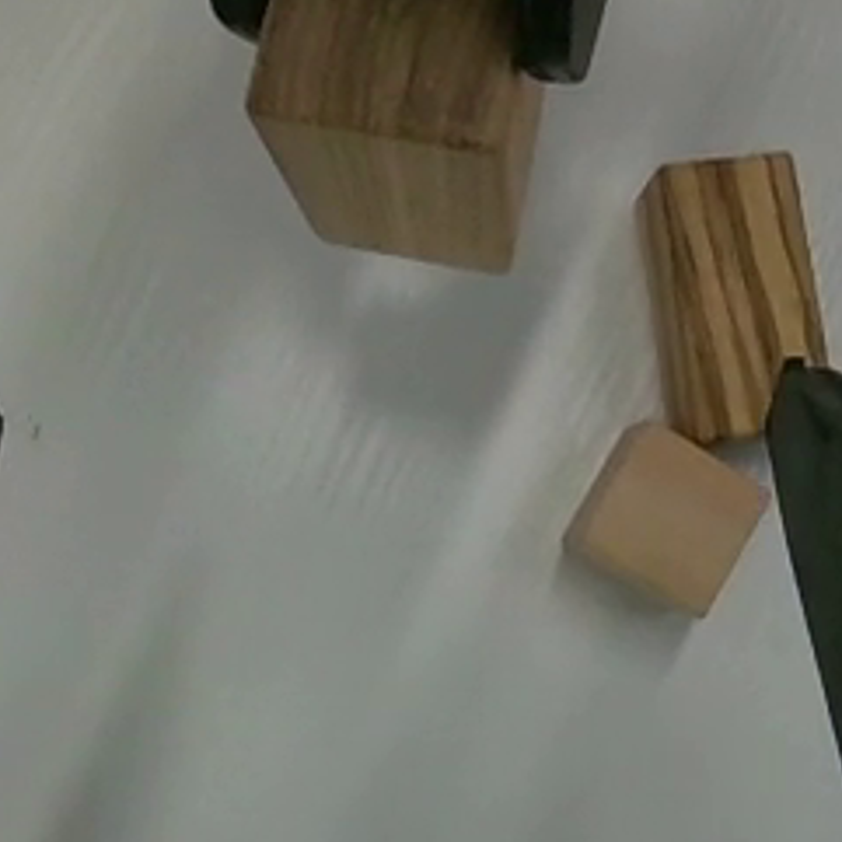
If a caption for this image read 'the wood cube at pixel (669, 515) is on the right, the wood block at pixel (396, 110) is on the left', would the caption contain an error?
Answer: no
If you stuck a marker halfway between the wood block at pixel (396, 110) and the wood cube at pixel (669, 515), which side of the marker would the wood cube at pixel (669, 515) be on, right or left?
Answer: right
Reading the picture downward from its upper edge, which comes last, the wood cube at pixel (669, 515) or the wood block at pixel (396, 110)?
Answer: the wood cube
